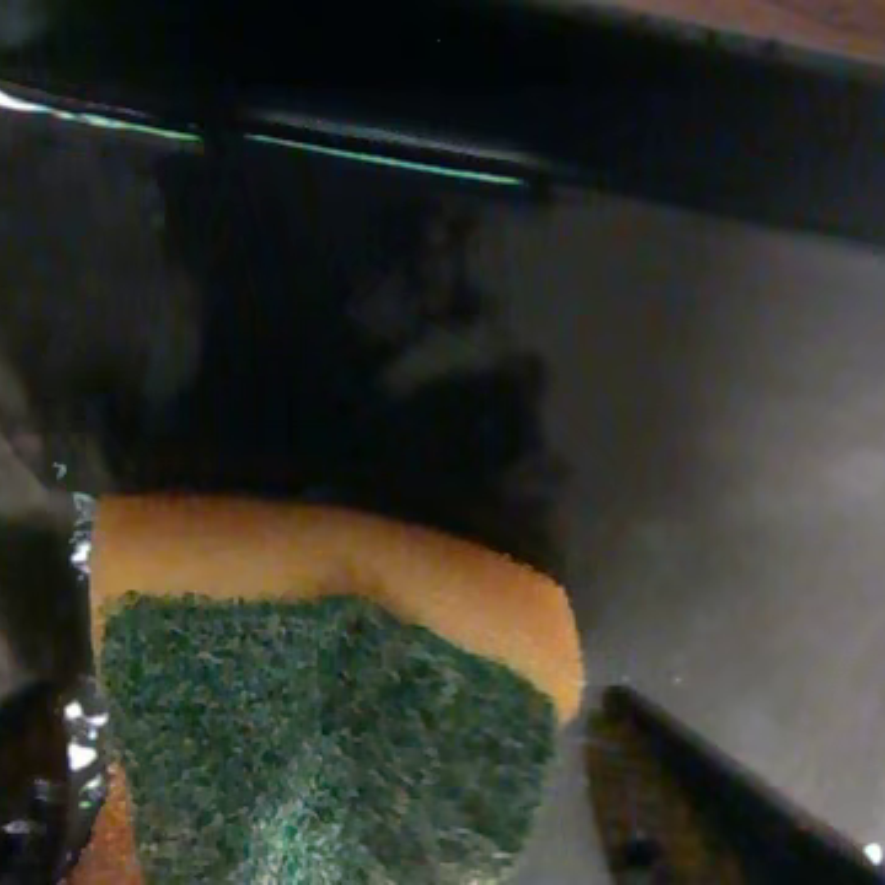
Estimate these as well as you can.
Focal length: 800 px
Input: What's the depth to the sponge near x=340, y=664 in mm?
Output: 83 mm.
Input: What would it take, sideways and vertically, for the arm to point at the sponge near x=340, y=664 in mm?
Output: Right 2 mm; up 15 mm.
